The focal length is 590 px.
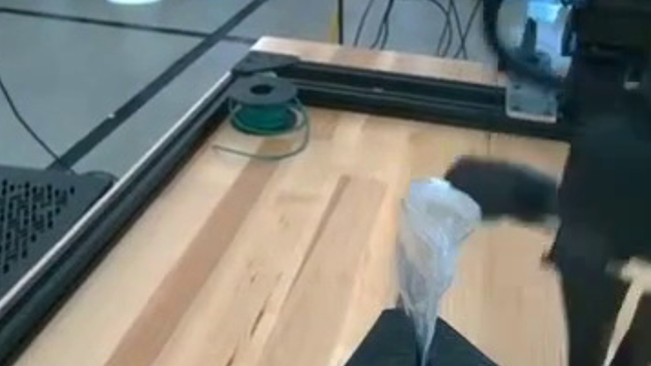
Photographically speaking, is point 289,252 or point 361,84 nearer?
point 289,252

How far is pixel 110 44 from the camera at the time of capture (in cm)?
297.3

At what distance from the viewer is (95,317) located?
1.269ft

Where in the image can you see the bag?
[434,239]

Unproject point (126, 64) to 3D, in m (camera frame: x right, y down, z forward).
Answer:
(-0.888, -0.524, 2.759)

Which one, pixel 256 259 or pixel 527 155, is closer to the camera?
pixel 256 259

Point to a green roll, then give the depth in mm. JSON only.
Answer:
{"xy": [265, 111], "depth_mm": 590}

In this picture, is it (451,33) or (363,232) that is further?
(451,33)

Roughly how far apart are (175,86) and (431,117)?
2.093 metres

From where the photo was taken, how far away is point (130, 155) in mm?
2073

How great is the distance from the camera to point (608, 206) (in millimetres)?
203

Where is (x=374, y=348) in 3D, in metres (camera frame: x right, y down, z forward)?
(0.007, 0.024, 0.085)

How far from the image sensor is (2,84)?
254.0 cm

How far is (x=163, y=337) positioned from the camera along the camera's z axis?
0.372 m

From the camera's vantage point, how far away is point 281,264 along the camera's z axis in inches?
17.07

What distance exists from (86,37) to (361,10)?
4.647 feet

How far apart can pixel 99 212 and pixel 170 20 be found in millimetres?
3023

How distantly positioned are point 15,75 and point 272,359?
105.39 inches

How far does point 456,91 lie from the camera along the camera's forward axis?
65.7 cm
